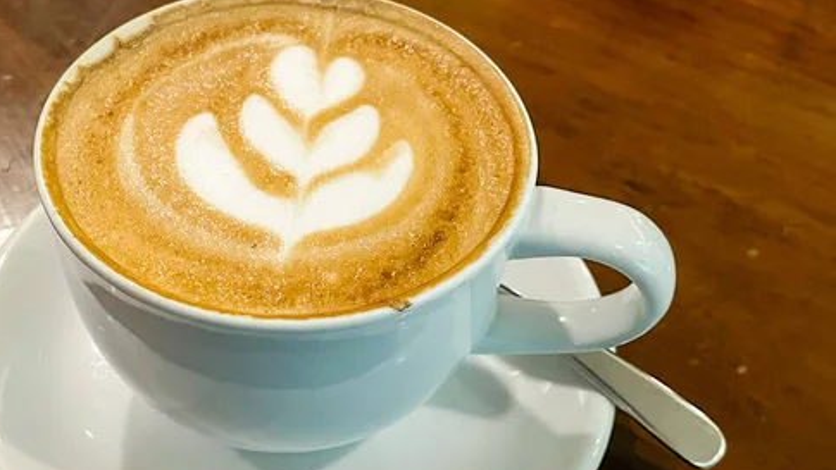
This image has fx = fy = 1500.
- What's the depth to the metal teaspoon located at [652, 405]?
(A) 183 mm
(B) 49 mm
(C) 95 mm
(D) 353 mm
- D
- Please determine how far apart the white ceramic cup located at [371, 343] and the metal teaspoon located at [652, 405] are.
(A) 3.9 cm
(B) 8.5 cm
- B
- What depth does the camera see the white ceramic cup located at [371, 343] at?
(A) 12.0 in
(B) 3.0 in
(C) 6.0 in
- A
